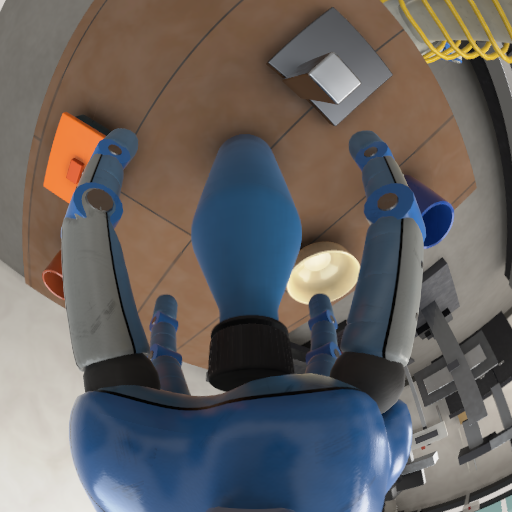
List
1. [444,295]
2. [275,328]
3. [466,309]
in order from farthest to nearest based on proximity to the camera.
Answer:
[466,309] > [444,295] > [275,328]

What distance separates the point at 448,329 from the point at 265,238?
2288mm

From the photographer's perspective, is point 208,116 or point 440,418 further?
point 440,418

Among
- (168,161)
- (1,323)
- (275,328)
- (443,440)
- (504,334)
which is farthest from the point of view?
(443,440)

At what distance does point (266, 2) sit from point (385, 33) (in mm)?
137

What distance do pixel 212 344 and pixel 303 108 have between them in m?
0.25

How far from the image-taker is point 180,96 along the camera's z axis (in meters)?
0.20

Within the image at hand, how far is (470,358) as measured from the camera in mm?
1203

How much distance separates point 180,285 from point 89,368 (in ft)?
1.18

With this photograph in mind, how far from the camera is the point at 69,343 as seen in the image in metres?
1.47

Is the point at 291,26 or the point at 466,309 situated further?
the point at 466,309

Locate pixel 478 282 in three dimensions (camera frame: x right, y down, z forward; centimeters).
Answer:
(256.7, 30.6, 178.9)

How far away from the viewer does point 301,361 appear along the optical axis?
5.507ft

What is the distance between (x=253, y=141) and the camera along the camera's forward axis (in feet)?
0.66

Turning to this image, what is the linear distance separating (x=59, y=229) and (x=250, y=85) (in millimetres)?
364

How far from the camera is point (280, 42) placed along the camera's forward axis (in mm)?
166

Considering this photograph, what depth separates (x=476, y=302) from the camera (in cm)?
209.0

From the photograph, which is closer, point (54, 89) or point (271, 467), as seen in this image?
point (271, 467)

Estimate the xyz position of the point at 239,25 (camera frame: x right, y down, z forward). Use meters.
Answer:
(-0.017, -0.233, 0.151)

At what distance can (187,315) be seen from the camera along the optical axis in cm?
44.1

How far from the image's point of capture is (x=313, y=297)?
17.7 cm

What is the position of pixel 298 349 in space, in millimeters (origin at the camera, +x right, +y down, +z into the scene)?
(360, 793, 1837)

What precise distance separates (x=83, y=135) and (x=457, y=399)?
529.4 cm
